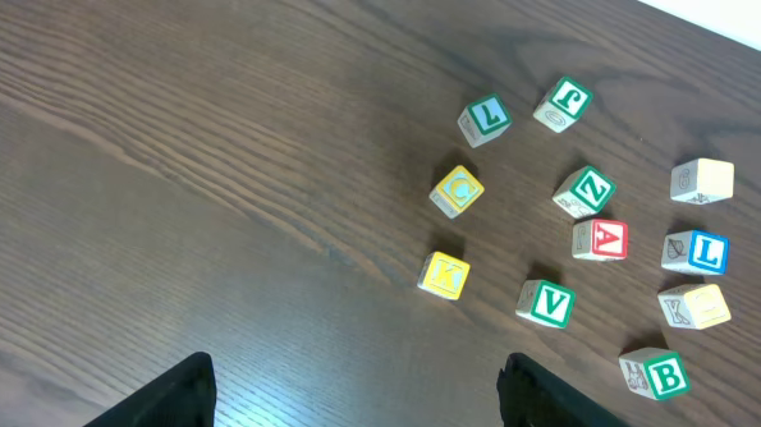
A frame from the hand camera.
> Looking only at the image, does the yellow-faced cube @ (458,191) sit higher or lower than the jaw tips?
higher
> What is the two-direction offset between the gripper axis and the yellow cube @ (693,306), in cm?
26.9 cm right and 12.5 cm down
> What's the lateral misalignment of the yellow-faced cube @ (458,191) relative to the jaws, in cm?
8.4 cm right
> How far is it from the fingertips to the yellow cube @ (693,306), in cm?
35.6 cm
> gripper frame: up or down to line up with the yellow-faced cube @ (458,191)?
down
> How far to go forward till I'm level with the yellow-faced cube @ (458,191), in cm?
24.6 cm
